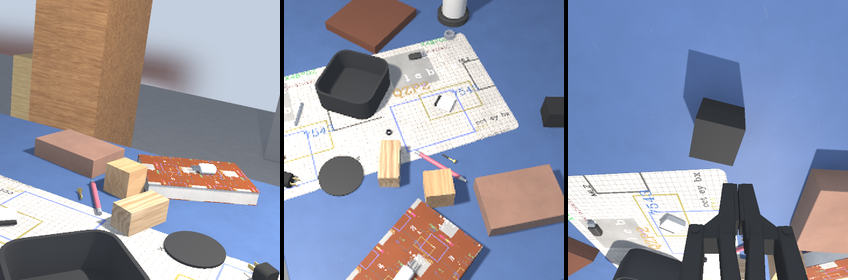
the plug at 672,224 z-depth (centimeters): 38
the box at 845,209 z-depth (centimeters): 25
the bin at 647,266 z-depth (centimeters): 45
